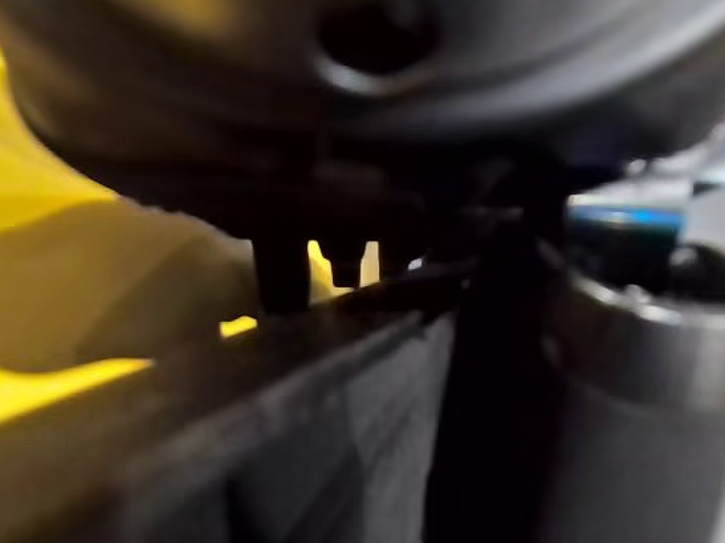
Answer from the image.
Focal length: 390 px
1. How far from the camera would you say the spot at pixel 154,329 is? [inches] Leave out the unit.
3.9
2. I'm checking: the spot at pixel 654,358 further than 0.79 inches from the camera? Return a boolean.
true
3. Straight-line distance, the spot at pixel 154,329 to the spot at pixel 121,250? [inches] Leave out the unit.
0.9
4. Tell me if the spot at pixel 414,28 is nearer to the camera than 2 inches. Return a boolean.
true
5. What's the distance to the spot at pixel 121,250 from the camera position? [inches] Leave out the unit.
4.1
6. depth from camera for the spot at pixel 69,201
[inches] Leave out the unit.
4.1
